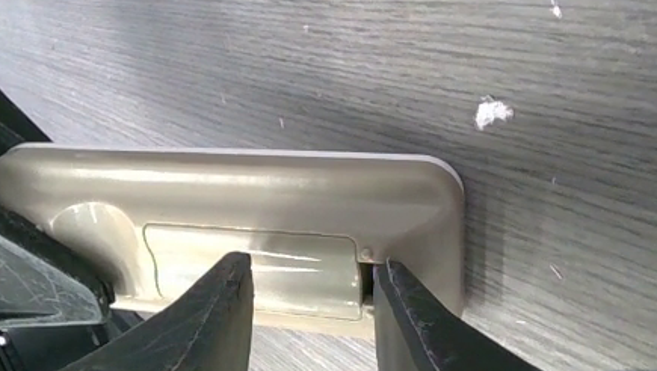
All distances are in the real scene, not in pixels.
Straight-line distance, the spot at pixel <17, 246> to the spot at pixel <139, 358>: 3.9 inches.
Of the spot at pixel <302, 346> and the spot at pixel <373, 183>, the one with the larger depth is the spot at pixel <302, 346>.
The straight-line distance between the spot at pixel <316, 35> and the spot at pixel <387, 109> is 1.2 inches.
